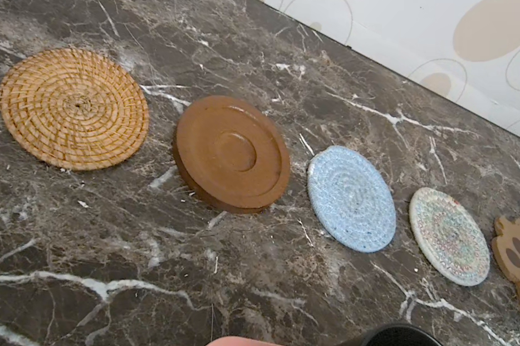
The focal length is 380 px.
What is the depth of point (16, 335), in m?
0.210
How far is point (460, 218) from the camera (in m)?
0.428
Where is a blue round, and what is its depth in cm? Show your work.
Location: (352, 202)
Opposite edges: (322, 152), (380, 248)
Apparent span = √((380 - 322)² + (248 - 152)²) = 112 px
True span ≈ 10.3 cm
Distance from the camera = focal length · true span / apparent span = 380 · 10.3 / 112 = 34.9 cm
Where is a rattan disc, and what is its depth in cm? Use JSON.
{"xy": [70, 98], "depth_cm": 28.8}
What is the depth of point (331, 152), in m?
0.389
